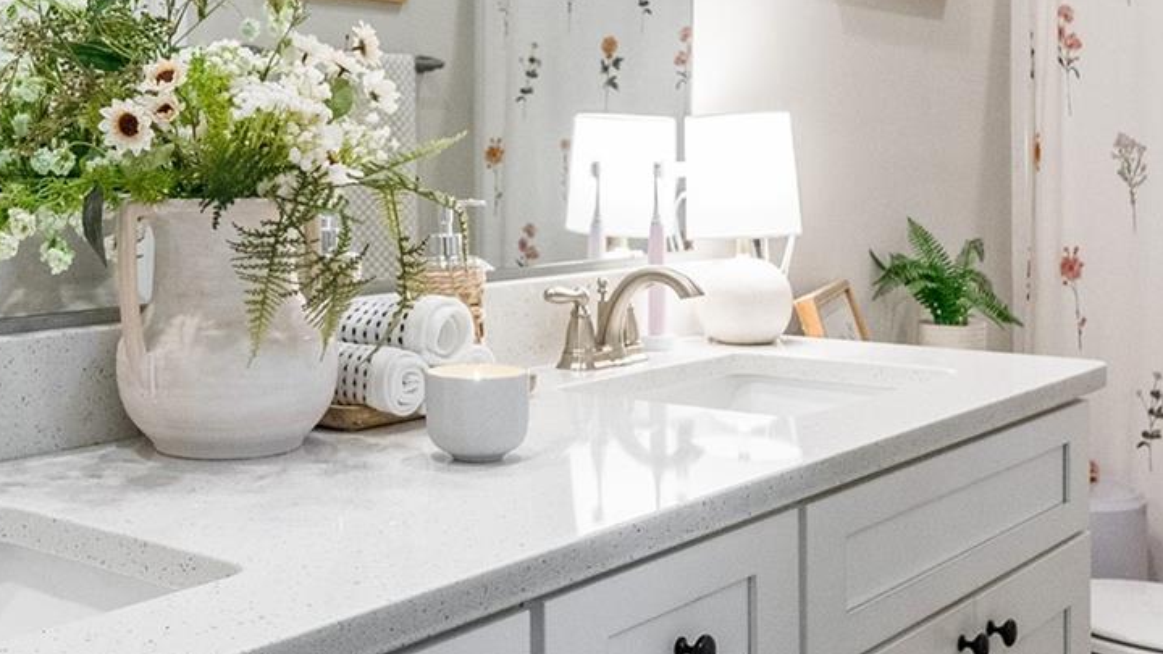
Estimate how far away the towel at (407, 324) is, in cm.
156.9
